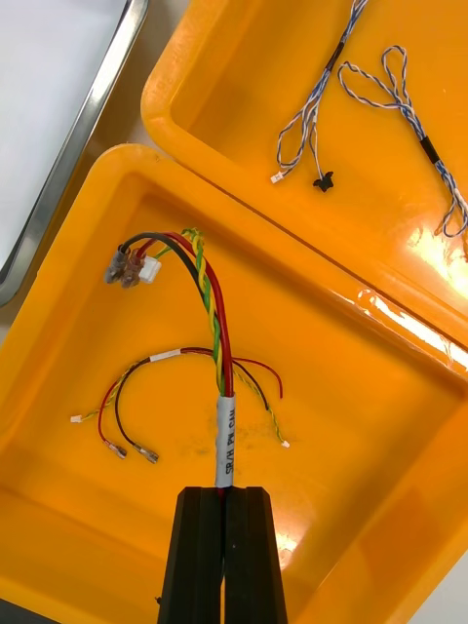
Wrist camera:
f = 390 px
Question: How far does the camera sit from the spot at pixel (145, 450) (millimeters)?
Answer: 308 mm

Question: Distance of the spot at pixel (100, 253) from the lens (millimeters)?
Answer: 258 mm

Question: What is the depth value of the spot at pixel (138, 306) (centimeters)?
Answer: 28.8 cm

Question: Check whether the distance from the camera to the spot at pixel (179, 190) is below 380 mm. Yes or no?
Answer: yes

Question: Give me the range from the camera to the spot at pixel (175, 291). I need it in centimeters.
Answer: 28.7 cm

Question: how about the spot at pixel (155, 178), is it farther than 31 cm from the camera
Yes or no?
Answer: no

